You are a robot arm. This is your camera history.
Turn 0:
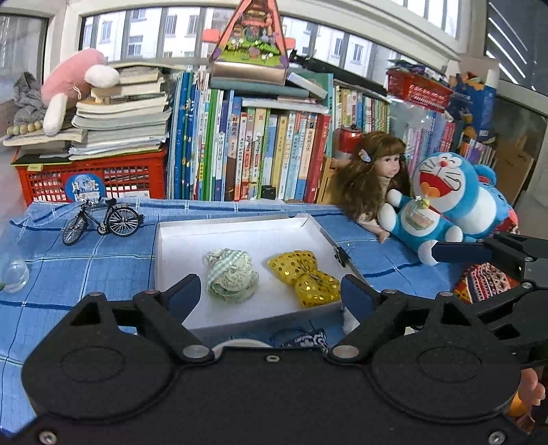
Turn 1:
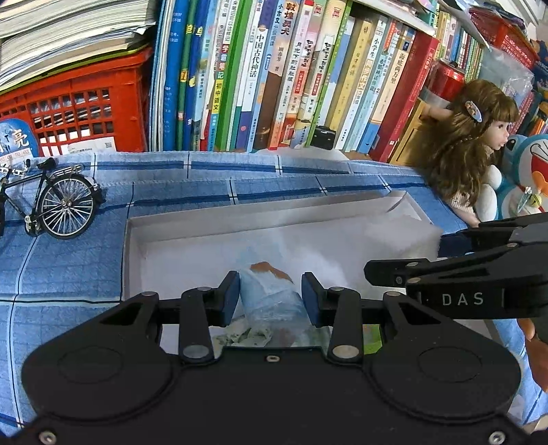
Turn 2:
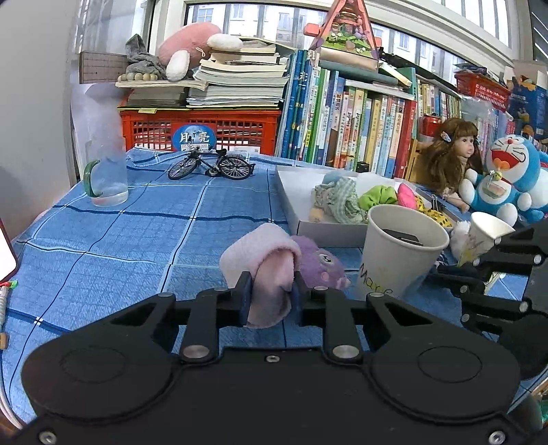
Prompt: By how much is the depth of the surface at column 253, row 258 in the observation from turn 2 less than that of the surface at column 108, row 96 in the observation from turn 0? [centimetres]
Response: 24.7cm

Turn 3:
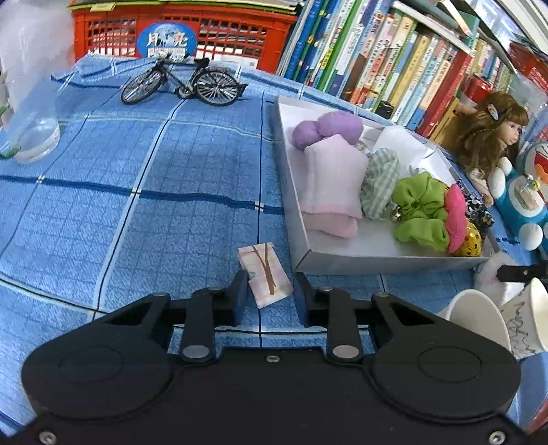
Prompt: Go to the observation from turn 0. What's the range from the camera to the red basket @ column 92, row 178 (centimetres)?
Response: ~43.4cm

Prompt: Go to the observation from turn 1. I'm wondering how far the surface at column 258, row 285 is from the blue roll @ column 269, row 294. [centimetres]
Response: ~0.8cm

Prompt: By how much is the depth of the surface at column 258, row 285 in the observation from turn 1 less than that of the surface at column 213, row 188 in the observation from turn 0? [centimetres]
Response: 44.6cm

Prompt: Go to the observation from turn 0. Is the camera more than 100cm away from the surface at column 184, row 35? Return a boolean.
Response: false

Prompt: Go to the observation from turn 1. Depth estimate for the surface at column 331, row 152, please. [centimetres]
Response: ~39.1cm

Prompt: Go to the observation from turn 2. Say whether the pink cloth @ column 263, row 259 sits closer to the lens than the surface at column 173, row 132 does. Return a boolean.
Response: true

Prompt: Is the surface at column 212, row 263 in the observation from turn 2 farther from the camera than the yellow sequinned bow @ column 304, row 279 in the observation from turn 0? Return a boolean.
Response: false

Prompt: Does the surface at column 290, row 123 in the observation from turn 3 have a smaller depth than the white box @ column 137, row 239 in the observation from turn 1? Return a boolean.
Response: false

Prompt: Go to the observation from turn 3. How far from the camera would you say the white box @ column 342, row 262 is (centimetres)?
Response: ~17.6cm

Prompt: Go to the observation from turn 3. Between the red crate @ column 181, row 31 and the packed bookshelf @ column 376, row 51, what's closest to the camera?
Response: the red crate

